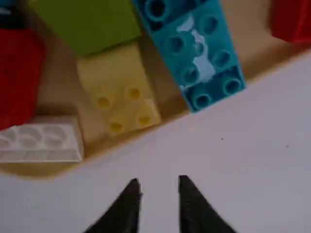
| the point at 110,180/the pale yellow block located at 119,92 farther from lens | point at 110,180 |
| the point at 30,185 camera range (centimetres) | 16.4 |
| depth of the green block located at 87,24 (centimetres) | 7.6 |
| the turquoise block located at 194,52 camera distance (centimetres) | 8.8 |
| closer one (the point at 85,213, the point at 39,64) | point at 39,64 |
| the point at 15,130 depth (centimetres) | 11.3 |
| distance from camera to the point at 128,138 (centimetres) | 12.5 |
